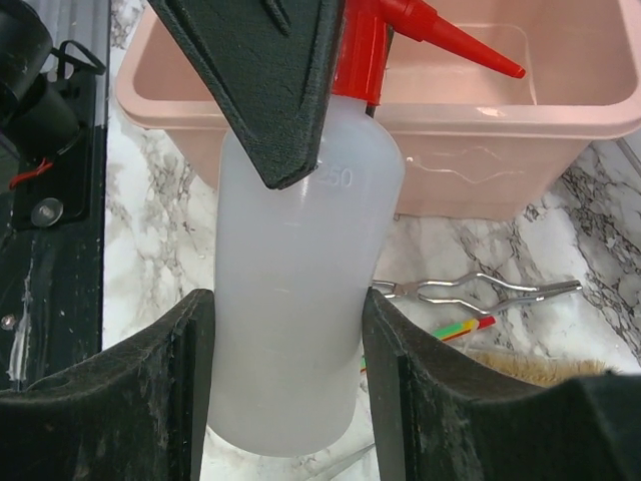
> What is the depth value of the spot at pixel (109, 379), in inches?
2.8 in
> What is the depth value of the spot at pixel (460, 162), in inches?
10.1 in
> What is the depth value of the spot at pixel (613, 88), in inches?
9.2 in
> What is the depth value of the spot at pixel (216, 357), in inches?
5.3 in
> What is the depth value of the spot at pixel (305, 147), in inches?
4.2 in
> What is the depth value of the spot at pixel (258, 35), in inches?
4.0 in
